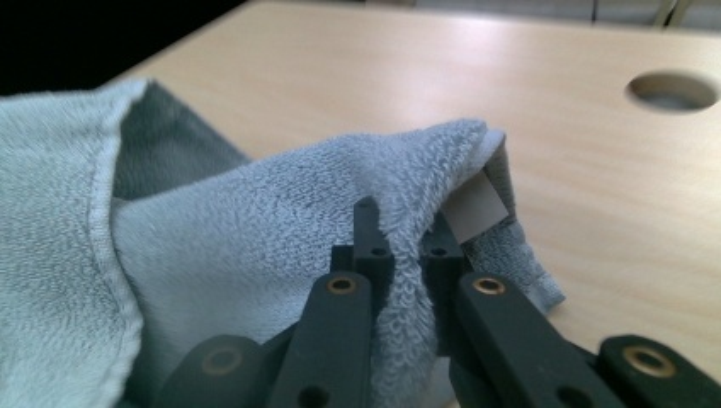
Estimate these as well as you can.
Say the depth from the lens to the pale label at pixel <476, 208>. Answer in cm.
11.3 cm.
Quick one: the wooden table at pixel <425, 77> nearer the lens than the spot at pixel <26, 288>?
No.
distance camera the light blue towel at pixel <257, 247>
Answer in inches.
4.3 in.
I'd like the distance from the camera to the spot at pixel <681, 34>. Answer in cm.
28.9 cm.
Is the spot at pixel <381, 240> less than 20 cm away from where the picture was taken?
Yes.
